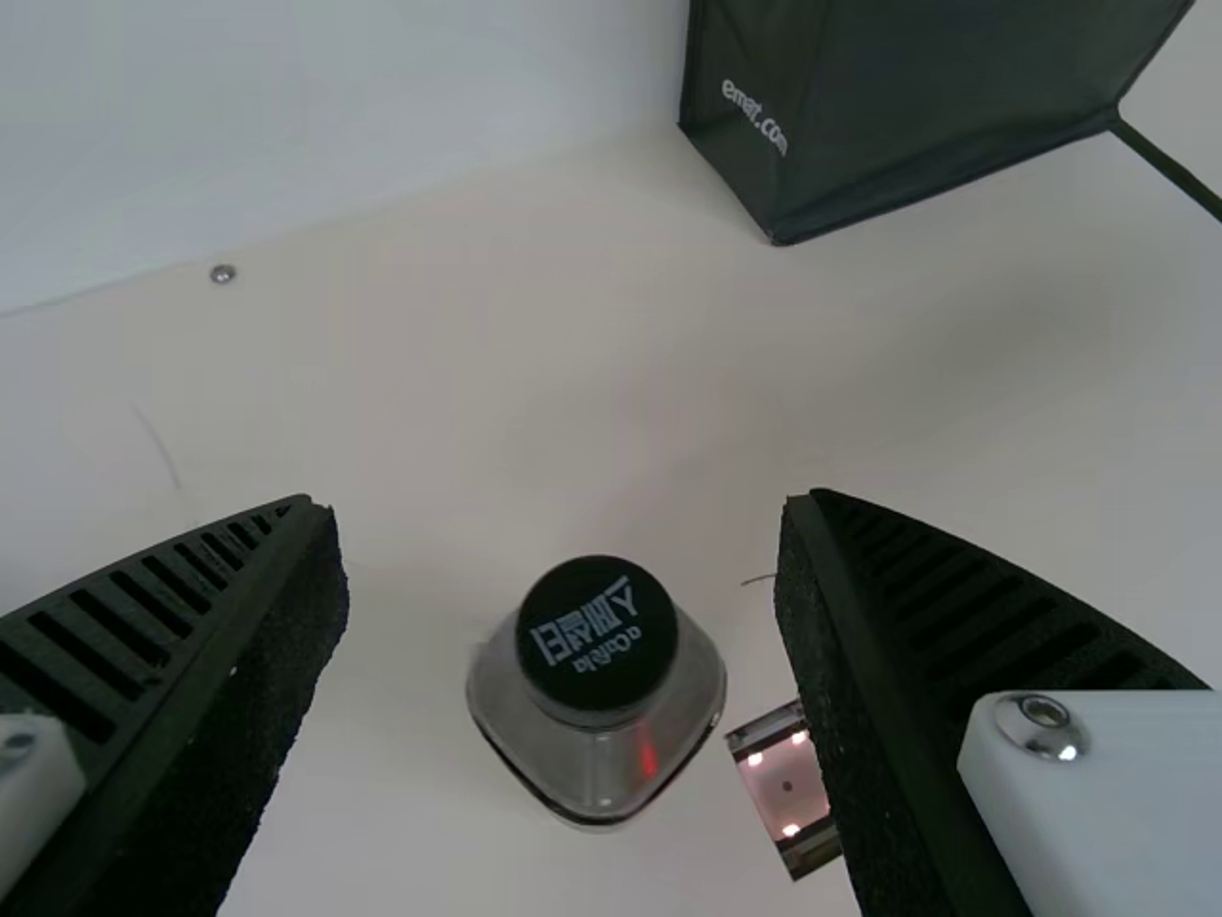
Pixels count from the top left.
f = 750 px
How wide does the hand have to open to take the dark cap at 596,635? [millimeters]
38 millimeters

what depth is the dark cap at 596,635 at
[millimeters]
176 millimeters

